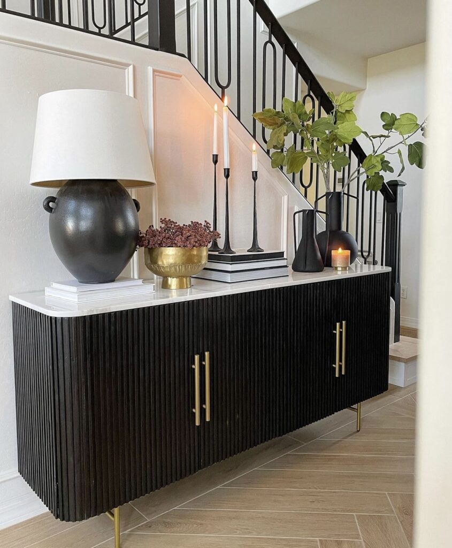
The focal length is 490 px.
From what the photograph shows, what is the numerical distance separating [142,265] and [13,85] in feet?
2.58

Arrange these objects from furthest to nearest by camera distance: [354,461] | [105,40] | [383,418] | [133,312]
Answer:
[383,418], [354,461], [105,40], [133,312]

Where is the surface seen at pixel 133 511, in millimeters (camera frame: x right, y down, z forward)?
(-337, 872, 1799)

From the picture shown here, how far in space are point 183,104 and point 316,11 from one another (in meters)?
2.18

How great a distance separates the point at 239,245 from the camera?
236 cm

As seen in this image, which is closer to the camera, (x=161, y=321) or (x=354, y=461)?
(x=161, y=321)

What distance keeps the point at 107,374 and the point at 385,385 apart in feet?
5.30

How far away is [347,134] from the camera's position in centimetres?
228

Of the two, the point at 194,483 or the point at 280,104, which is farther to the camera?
the point at 280,104

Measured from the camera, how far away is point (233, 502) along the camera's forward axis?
6.10ft

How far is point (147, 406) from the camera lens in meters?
1.54

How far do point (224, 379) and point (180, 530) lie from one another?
21.0 inches

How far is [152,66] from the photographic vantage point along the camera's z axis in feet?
6.49

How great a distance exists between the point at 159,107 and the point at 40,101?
592 millimetres

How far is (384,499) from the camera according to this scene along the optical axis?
73.7 inches

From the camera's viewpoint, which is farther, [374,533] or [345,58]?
[345,58]

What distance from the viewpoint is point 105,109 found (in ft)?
4.89

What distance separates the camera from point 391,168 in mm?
2801

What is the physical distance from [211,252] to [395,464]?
122cm

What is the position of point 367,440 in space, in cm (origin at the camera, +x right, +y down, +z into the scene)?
(69, 81, 238)

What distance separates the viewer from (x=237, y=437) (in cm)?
181

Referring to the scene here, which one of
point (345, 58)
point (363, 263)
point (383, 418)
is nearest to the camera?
point (383, 418)

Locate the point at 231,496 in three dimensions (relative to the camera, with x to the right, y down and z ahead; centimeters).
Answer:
(2, 86, 190)
